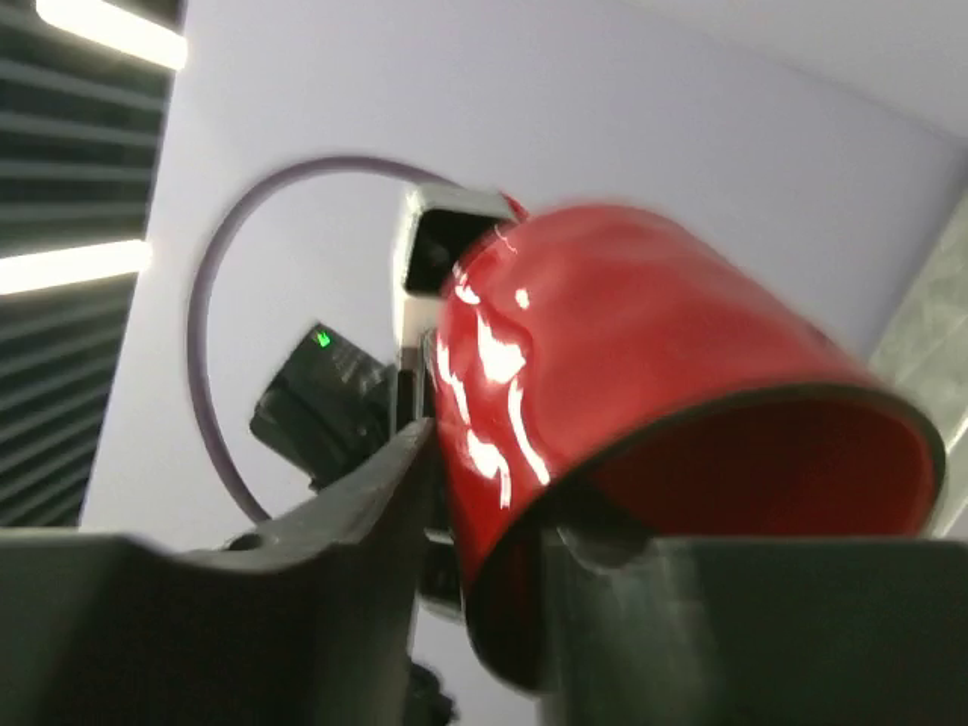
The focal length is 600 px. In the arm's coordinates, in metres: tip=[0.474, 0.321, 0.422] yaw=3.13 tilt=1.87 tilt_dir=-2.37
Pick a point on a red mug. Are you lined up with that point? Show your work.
Red mug: at (613, 359)
Going straight down, the gripper lands at: (655, 511)
Offset right in the picture ≈ 0.030 m (as if seen from straight overhead; perspective puts the point's pixel left of the landing spot)
Offset up in the picture ≈ -0.052 m (as if seen from straight overhead; perspective puts the point's pixel above the landing spot)
Picture right, in the arm's axes = (cos(yaw), sin(yaw)) = (cos(3.13), sin(3.13)) = (-1.000, 0.012)
Picture up, in the arm's axes = (-sin(yaw), cos(yaw)) = (-0.012, -1.000)
Move = offset right × picture right + offset up × picture up = 0.030 × (-1.000, 0.012) + (-0.052) × (-0.012, -1.000) = (-0.029, 0.052) m
Target = tip + move = (0.474, 0.321) + (-0.029, 0.052) = (0.445, 0.373) m
Distance to move = √((-0.029)² + 0.052²) = 0.060 m
Lined up (within 0.02 m)? 0.060 ≥ 0.02, so no
